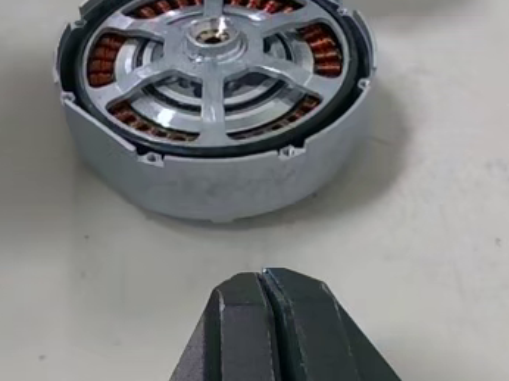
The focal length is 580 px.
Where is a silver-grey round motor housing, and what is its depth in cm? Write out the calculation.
Location: (216, 84)
Edges: (54, 73), (363, 107)
Apparent span = √((363 − 54)² + (107 − 73)²) = 311 px
Physical span ≈ 8.8 cm
Distance = focal length × physical span / apparent span = 580 × 8.8 / 311 = 16.4 cm
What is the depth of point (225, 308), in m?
0.08
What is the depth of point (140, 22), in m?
0.18
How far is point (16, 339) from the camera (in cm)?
14.5
